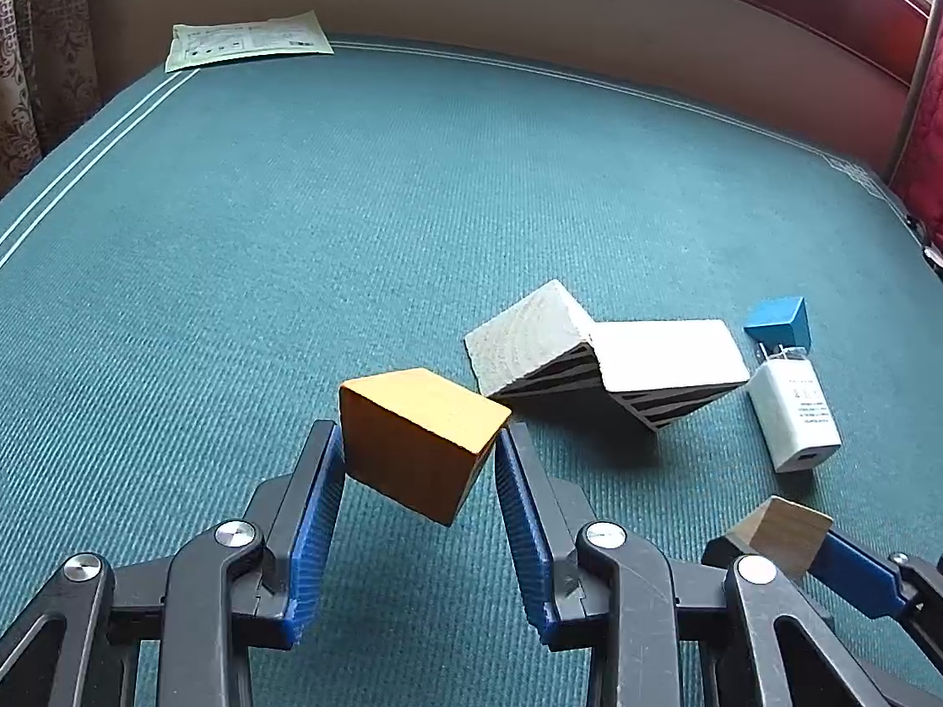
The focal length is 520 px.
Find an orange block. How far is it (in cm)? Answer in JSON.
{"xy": [420, 442], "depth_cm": 9.9}
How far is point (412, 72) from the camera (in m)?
0.392
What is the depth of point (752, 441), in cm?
17.1
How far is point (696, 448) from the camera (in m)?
0.169
